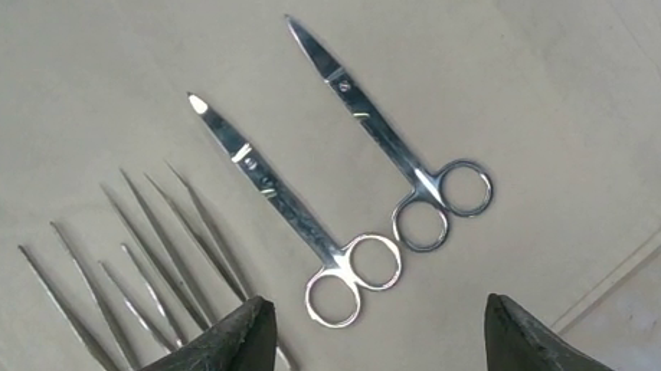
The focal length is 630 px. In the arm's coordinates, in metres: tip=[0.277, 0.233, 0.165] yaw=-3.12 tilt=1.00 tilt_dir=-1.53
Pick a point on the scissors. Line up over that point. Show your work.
Scissors: pixel (428, 181)
Spot straight below the gripper: (394, 306)
Offset right in the picture: about 0.016 m
Offset up in the picture: about 0.060 m
Picture right, in the arm's axes = (cos(yaw), sin(yaw)) = (cos(-3.12), sin(-3.12)) = (-1.000, -0.022)
Picture up, in the arm's axes = (-sin(yaw), cos(yaw)) = (0.022, -1.000)
Move = offset right * picture right + offset up * picture up = 0.016 * (-1.000, -0.022) + 0.060 * (0.022, -1.000) = (-0.015, -0.060) m
Target = tip + move = (0.277, 0.233) + (-0.015, -0.060) = (0.262, 0.173) m
Length of the move = sqrt((-0.015)^2 + (-0.060)^2) = 0.062 m
Lined up already (within 0.02 m)? 0.062 >= 0.02, so no
